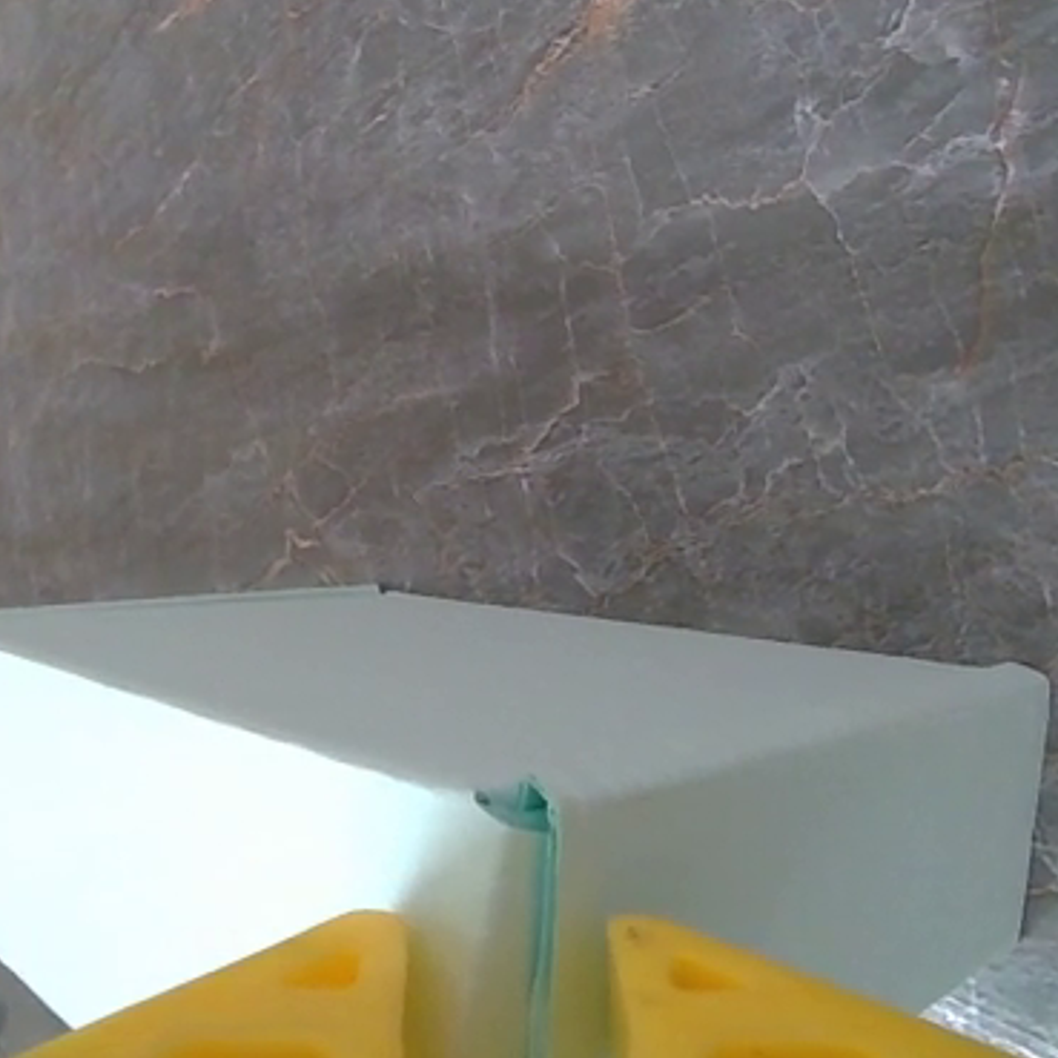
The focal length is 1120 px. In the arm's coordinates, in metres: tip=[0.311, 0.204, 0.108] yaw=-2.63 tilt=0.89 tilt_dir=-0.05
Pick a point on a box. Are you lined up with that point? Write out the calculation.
Box: at (256, 789)
Where the gripper would land if lowered straight down: (716, 898)
Error right in the picture: about -0.032 m
Error up in the picture: about 0.011 m
Picture right, in the arm's axes = (cos(yaw), sin(yaw)) = (cos(-2.63), sin(-2.63)) = (-0.872, -0.490)
Picture up, in the arm's axes = (-sin(yaw), cos(yaw)) = (0.490, -0.872)
Move = error right * picture right + error up * picture up = -0.032 * (-0.872, -0.490) + 0.011 * (0.490, -0.872) = (0.033, 0.006) m
New position = tip + move = (0.311, 0.204) + (0.033, 0.006) = (0.344, 0.210) m
Distance to move = sqrt(0.033^2 + 0.006^2) = 0.034 m
Lined up (within 0.02 m)? 0.034 >= 0.02, so no
